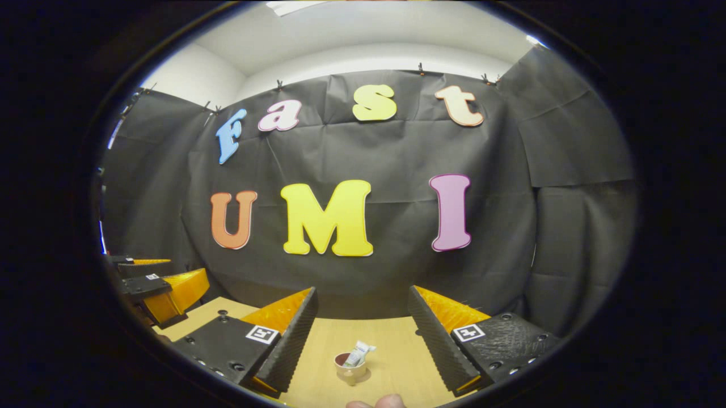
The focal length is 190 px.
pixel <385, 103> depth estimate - 703 mm
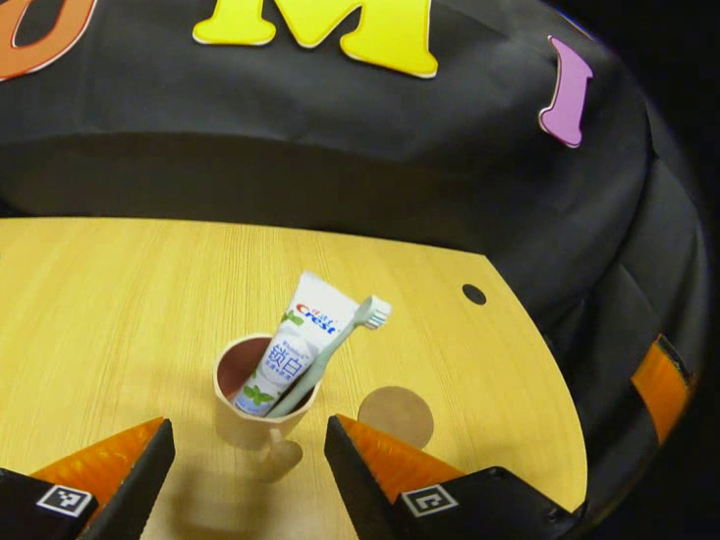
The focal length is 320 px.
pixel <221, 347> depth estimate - 282 mm
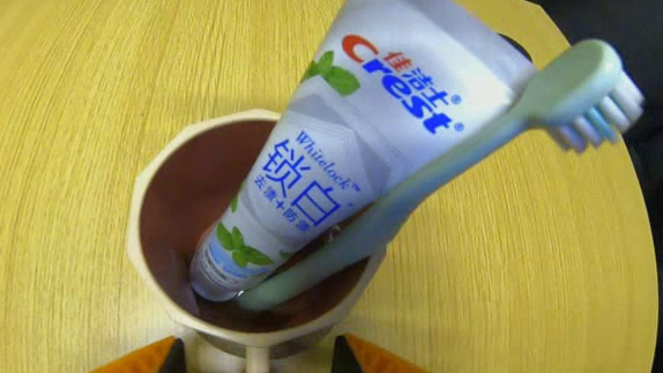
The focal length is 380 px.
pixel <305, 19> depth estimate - 288 mm
